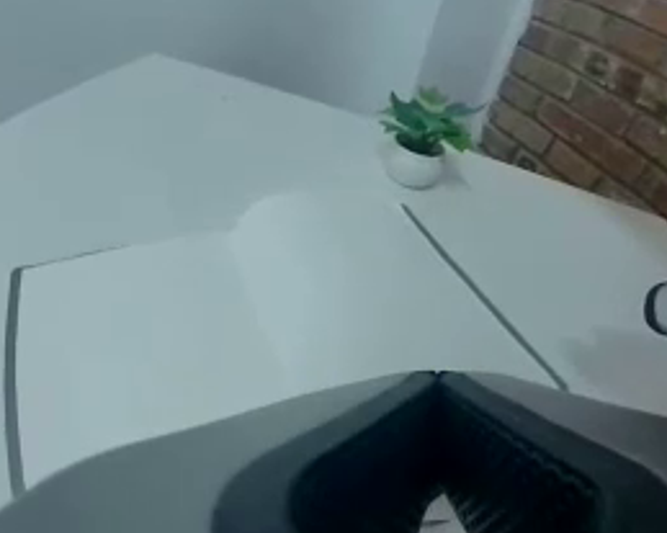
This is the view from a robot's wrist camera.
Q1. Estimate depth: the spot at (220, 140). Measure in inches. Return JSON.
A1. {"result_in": 15.3}

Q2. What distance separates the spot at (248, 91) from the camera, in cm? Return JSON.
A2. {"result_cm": 48.0}

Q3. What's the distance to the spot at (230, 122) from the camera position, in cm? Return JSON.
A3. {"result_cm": 41.8}

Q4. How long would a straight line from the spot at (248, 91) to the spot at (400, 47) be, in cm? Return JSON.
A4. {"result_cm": 34.1}

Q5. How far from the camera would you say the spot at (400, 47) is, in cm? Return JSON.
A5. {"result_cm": 64.7}

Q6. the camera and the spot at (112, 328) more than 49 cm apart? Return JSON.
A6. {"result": false}

